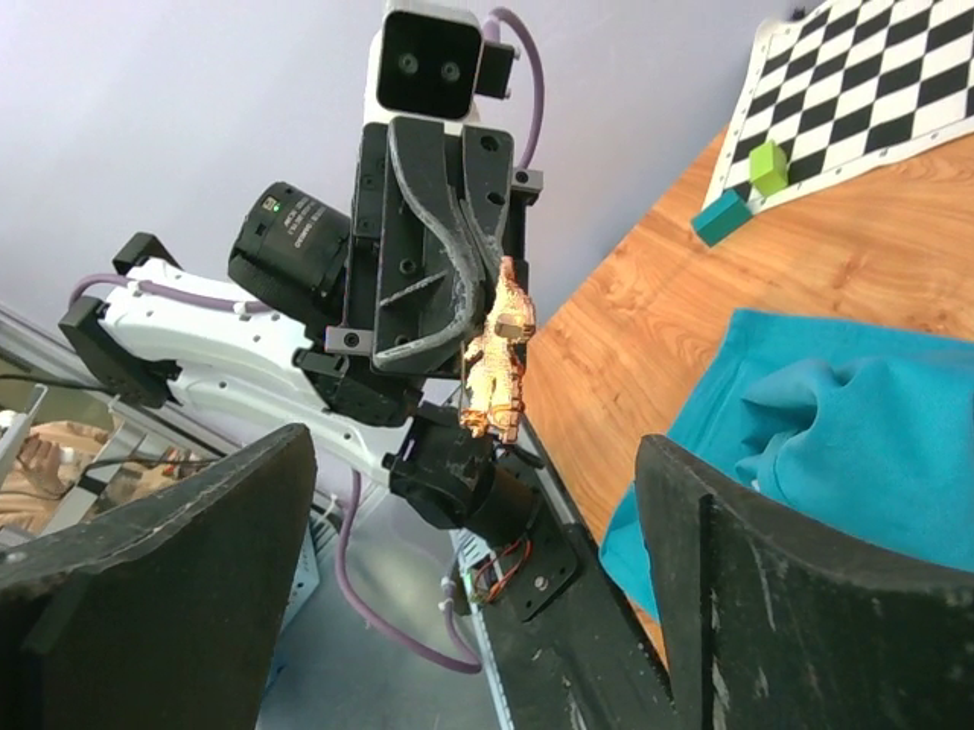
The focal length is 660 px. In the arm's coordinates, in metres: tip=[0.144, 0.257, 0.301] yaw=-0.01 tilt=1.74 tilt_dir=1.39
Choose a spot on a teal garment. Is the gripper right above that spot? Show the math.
Teal garment: pixel (954, 447)
Going straight down, the gripper lands: below the image
Gap right in the image ≈ 0.077 m
Gap up in the image ≈ 0.067 m
Image right, in the arm's axes = (cos(yaw), sin(yaw)) = (cos(-0.01), sin(-0.01)) = (1.000, -0.010)
Image up, in the arm's axes = (-sin(yaw), cos(yaw)) = (0.010, 1.000)
Move = gap right × image right + gap up × image up = 0.077 × (1.000, -0.010) + 0.067 × (0.010, 1.000) = (0.078, 0.066) m
New position = tip + move = (0.144, 0.257) + (0.078, 0.066) = (0.222, 0.323) m
Length of the move = √(0.078² + 0.066²) = 0.102 m
Lined up (within 0.02 m)? 0.102 ≥ 0.02, so no
